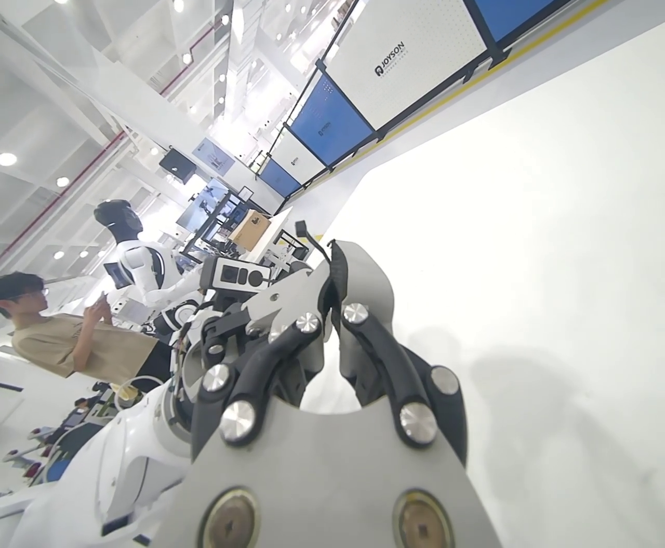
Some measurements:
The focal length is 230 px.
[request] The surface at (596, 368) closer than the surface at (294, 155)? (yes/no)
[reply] yes
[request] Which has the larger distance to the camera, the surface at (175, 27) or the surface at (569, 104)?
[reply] the surface at (175, 27)
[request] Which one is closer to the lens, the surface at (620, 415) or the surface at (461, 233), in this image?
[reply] the surface at (620, 415)
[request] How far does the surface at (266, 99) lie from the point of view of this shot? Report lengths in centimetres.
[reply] 456.8 centimeters
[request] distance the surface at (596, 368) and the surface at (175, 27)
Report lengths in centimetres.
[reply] 521.9 centimeters
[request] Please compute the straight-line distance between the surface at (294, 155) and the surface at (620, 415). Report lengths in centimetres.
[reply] 389.3 centimeters
